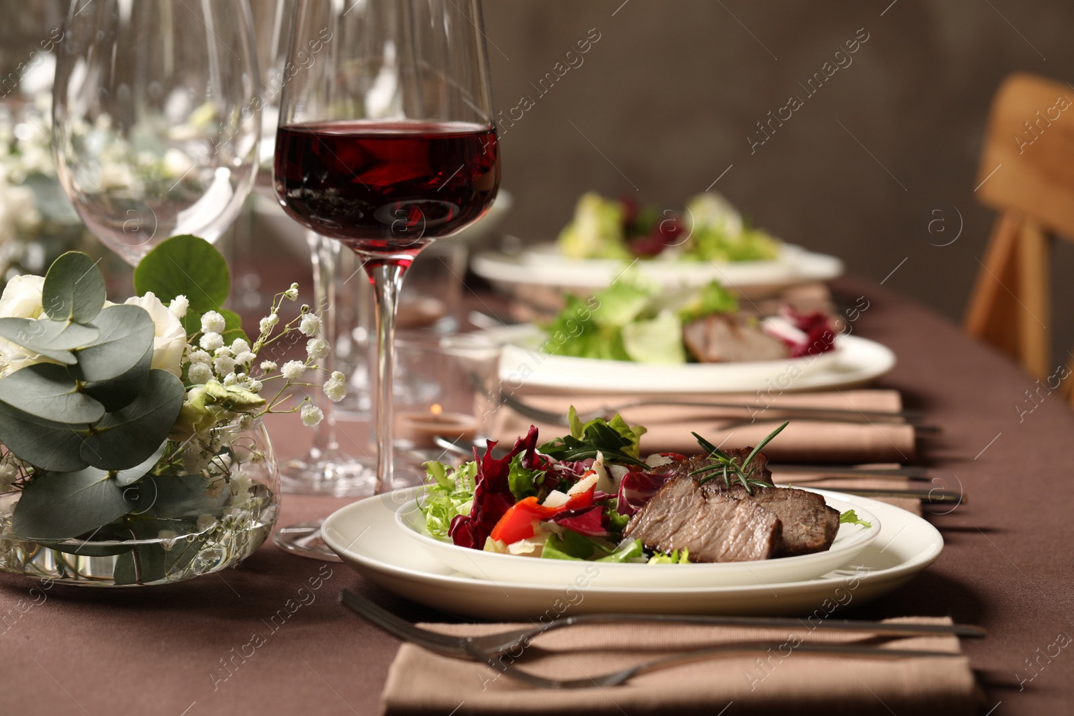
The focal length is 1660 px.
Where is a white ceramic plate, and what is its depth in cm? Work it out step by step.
Pixel: (588, 590)
Opposite edges: (325, 539), (927, 565)
Apparent size = √((927 − 325)² + (565 − 539)²) = 603 px
Real size ≈ 23.2 cm
Distance from the camera = focal length × real size / apparent size = 1660 × 23.2 / 603 = 63.9 cm
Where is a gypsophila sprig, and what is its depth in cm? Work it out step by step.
Pixel: (236, 363)
Opposite edges: (187, 386), (331, 350)
Apparent size = √((331 − 187)² + (386 − 350)²) = 148 px
Real size ≈ 6.2 cm
Distance from the camera = focal length × real size / apparent size = 1660 × 6.2 / 148 = 69.5 cm
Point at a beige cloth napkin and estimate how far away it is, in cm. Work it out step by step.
Pixel: (746, 435)
Opposite edges: (497, 413), (913, 435)
Apparent size = √((913 − 497)² + (435 − 413)²) = 417 px
Real size ≈ 22.6 cm
Distance from the camera = focal length × real size / apparent size = 1660 × 22.6 / 417 = 90.0 cm
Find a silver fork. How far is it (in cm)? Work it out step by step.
Pixel: (522, 638)
Opposite edges: (339, 600), (979, 627)
Apparent size = √((979 − 339)² + (627 − 600)²) = 641 px
Real size ≈ 23.5 cm
Distance from the camera = focal length × real size / apparent size = 1660 × 23.5 / 641 = 60.9 cm
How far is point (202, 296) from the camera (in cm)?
73.4
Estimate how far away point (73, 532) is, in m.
0.66
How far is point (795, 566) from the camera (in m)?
0.64
